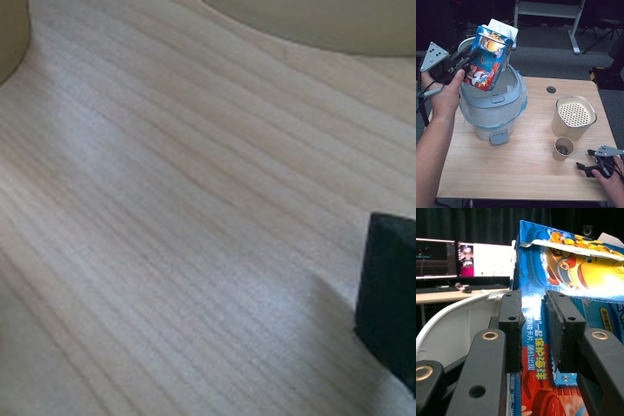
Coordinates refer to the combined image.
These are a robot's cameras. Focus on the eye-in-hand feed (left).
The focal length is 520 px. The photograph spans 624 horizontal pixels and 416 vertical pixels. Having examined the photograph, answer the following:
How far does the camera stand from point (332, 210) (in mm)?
120

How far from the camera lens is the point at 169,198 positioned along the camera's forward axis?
0.115m

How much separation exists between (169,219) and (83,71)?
0.154 ft

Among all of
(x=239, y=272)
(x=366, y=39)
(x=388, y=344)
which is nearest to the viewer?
(x=388, y=344)

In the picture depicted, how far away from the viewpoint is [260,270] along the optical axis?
110 mm

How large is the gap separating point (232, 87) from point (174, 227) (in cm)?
4.2

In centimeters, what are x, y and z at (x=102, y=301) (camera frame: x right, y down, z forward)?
(-2.1, 1.8, 10.1)

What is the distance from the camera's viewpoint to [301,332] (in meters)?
0.105

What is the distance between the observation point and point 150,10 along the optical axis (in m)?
0.143

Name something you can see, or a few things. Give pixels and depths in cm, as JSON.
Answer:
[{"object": "light wooden table", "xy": [150, 196], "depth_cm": 11.4}]

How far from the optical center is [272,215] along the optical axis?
0.117 meters

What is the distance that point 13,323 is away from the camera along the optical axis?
0.096 m

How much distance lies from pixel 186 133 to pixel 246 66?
0.027 metres

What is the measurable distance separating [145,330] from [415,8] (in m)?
0.098

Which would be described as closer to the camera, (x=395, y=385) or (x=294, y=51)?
(x=395, y=385)

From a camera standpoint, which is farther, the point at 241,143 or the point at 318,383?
the point at 241,143

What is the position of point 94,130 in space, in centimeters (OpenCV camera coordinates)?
(-2.7, -1.8, 12.0)

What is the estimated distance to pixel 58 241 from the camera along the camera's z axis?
105mm
